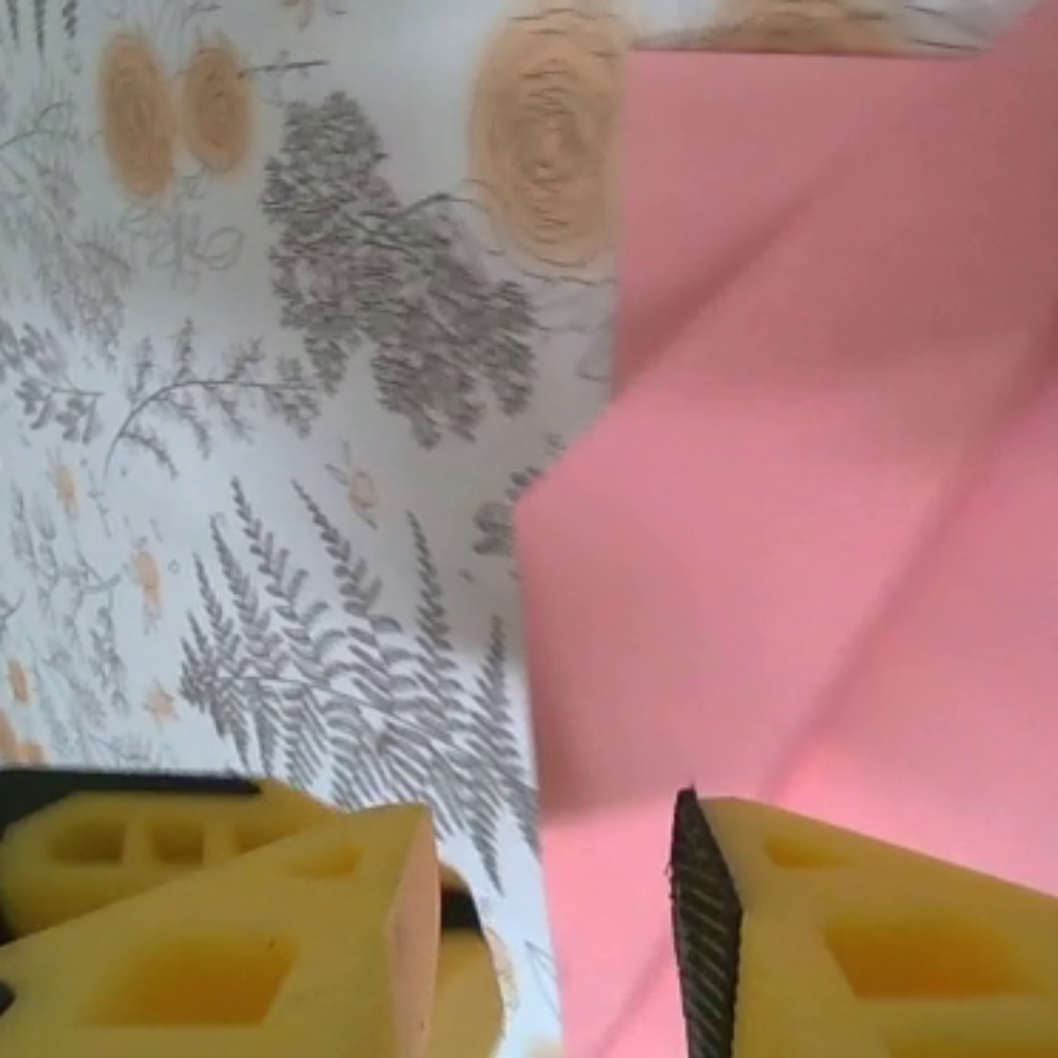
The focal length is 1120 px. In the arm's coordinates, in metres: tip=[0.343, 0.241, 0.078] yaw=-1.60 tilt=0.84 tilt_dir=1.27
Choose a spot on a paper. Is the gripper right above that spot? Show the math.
Paper: at (996, 513)
Where the gripper would land: (955, 615)
Offset right in the image ≈ 0.005 m
Offset up in the image ≈ 0.014 m
Image right, in the arm's axes = (cos(yaw), sin(yaw)) = (cos(-1.60), sin(-1.60)) = (-0.029, -1.000)
Image up, in the arm's axes = (-sin(yaw), cos(yaw)) = (1.000, -0.029)
Move = offset right × image right + offset up × image up = 0.005 × (-0.029, -1.000) + 0.014 × (1.000, -0.029) = (0.014, -0.005) m
Goal = tip + move = (0.343, 0.241) + (0.014, -0.005) = (0.357, 0.236) m
Length of the move = √(0.014² + (-0.005)²) = 0.015 m
Lined up (within 0.02 m)? 0.015 < 0.02, so yes
